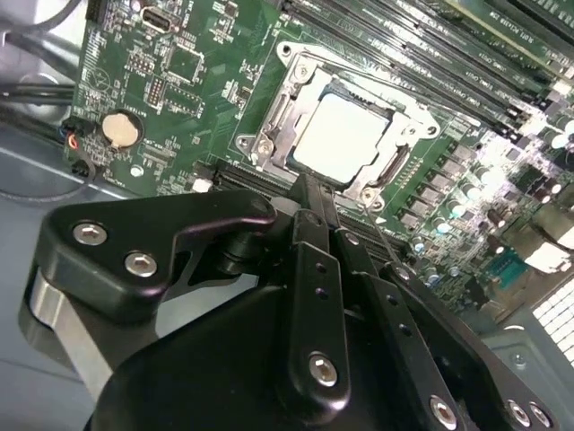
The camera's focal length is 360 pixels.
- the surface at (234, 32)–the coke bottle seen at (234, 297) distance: Coke bottle not found.
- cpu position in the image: (339, 136)
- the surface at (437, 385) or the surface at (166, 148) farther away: The surface at (166, 148).
